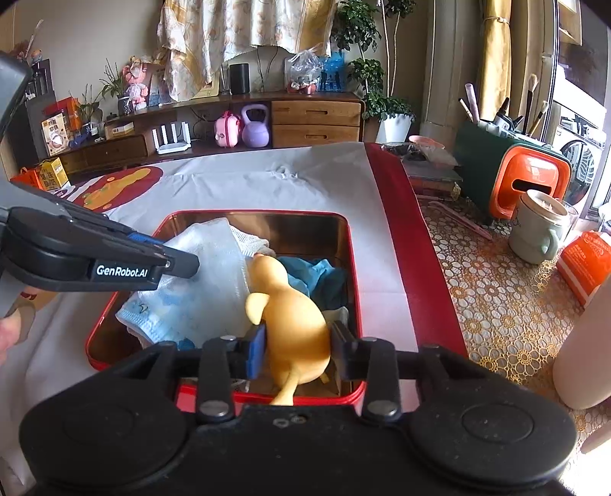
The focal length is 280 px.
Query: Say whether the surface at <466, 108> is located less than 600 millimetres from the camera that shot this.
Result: yes
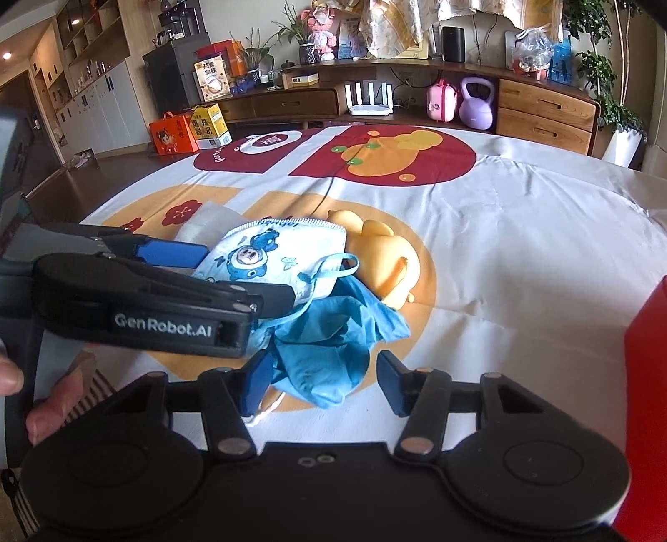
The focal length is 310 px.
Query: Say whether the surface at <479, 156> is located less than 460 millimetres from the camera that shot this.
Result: yes
